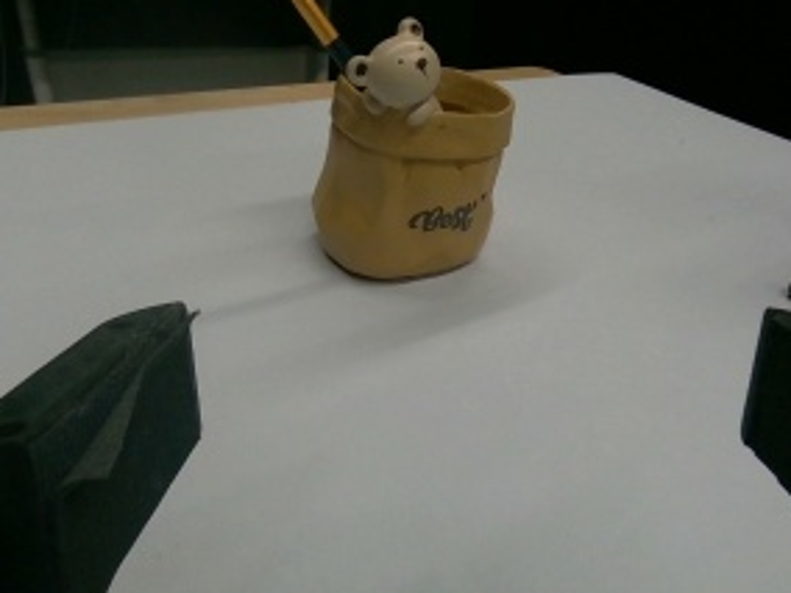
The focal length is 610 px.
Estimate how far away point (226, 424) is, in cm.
19.2
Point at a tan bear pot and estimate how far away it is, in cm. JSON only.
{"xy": [408, 179], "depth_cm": 24.2}
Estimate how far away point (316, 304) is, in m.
0.250
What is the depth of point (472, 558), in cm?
16.4
